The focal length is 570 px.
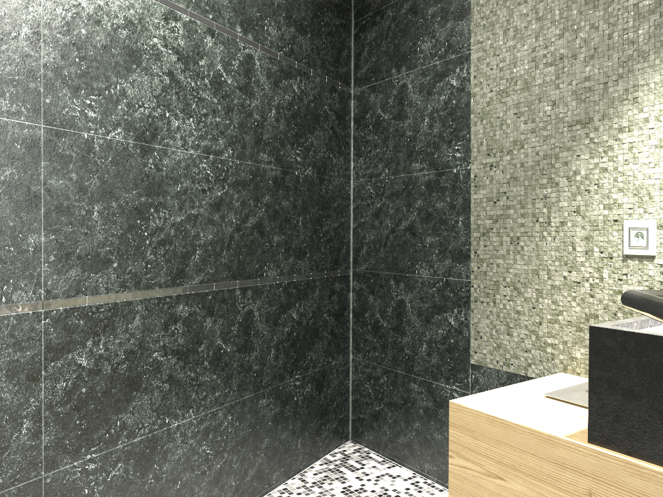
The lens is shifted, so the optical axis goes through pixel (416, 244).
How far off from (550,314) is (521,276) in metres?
0.22

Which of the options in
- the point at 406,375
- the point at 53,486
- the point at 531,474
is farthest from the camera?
the point at 406,375

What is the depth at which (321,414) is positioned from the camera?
3250 millimetres

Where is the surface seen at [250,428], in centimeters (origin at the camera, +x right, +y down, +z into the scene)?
(-79, 88, 269)

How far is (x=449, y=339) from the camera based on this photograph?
2867mm

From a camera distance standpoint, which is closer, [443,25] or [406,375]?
[443,25]

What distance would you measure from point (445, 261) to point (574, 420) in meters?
1.29

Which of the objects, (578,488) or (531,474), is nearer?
(578,488)

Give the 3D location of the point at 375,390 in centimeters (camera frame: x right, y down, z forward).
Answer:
(-24, 87, 335)

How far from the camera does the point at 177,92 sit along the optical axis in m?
2.25

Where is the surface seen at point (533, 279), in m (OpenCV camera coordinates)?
(0.51, 0.15, 2.45)

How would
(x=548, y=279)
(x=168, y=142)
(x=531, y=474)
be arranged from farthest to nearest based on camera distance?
1. (x=548, y=279)
2. (x=168, y=142)
3. (x=531, y=474)

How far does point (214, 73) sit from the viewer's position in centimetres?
244

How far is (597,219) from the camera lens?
2217 millimetres

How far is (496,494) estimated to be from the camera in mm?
1771

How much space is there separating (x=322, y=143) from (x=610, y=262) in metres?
1.77

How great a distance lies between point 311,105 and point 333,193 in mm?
522

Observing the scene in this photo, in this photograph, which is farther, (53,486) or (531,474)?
(53,486)

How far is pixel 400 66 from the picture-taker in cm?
316

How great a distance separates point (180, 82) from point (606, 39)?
1687mm

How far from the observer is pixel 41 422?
1.77 m

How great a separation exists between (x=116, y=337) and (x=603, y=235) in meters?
1.84

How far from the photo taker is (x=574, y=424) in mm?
1695
